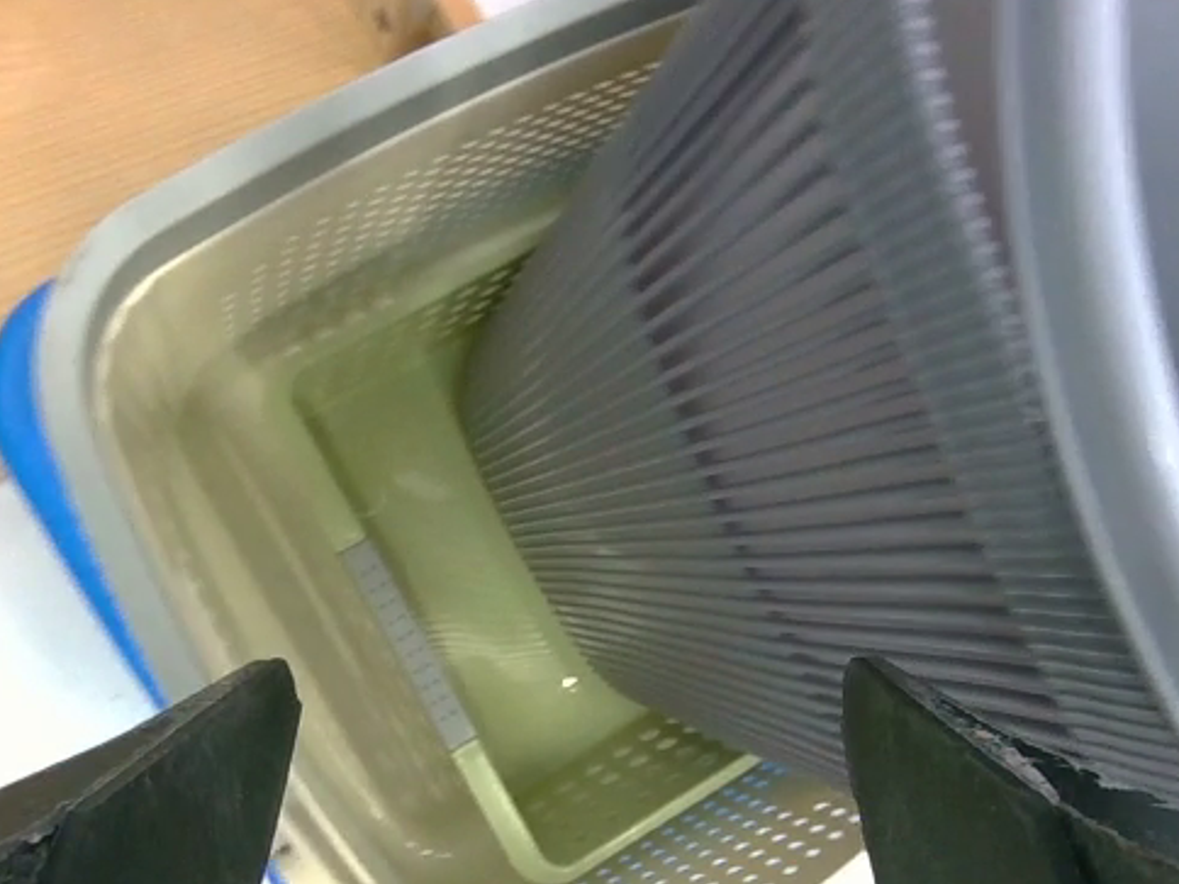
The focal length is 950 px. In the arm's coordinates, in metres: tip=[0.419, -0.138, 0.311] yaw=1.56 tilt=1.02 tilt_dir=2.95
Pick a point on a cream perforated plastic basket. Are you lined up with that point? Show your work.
Cream perforated plastic basket: at (549, 870)
Where the gripper would land if lowered straight down: (415, 660)
Offset right in the picture ≈ 0.053 m
Offset up in the picture ≈ -0.079 m
Picture right, in the arm's axes = (cos(yaw), sin(yaw)) = (cos(1.56), sin(1.56)) = (0.011, 1.000)
Picture up, in the arm's axes = (-sin(yaw), cos(yaw)) = (-1.000, 0.011)
Move = offset right × picture right + offset up × picture up = 0.053 × (0.011, 1.000) + (-0.079) × (-1.000, 0.011) = (0.080, 0.052) m
Target = tip + move = (0.419, -0.138) + (0.080, 0.052) = (0.499, -0.086) m
Distance to move = √(0.080² + 0.052²) = 0.095 m
Lined up (within 0.02 m)? 0.095 ≥ 0.02, so no
